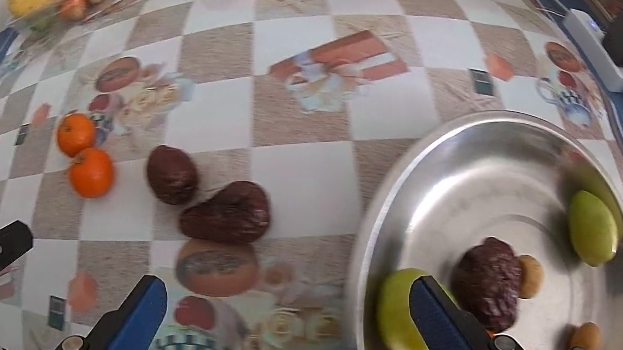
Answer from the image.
Depth to the steel bowl located at column 503, row 174, please.
Answer: 6.9 in.
Depth to the dark wrinkled fruit located at column 235, row 215, please.
Answer: 6.2 in.
Depth to the green fruit located at column 401, row 337, please.
Answer: 4.9 in.
In the real world, how wide is the dark wrinkled fruit located at column 235, row 215?
Answer: 1.2 in.
